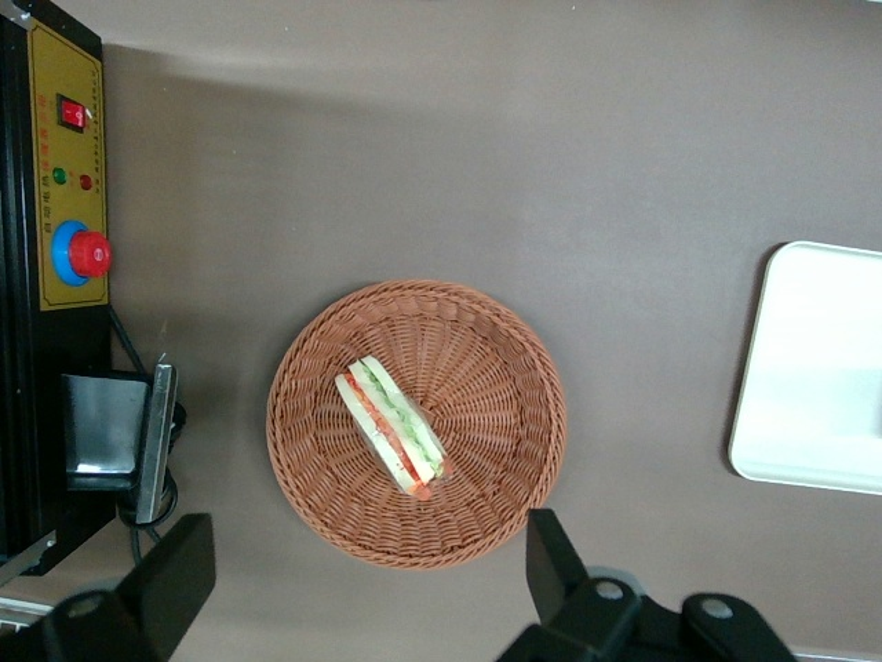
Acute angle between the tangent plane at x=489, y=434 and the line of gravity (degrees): 88
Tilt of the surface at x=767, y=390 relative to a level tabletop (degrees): 1
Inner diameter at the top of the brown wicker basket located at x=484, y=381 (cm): 27.2
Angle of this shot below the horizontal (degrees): 83
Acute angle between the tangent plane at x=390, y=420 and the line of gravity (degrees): 40
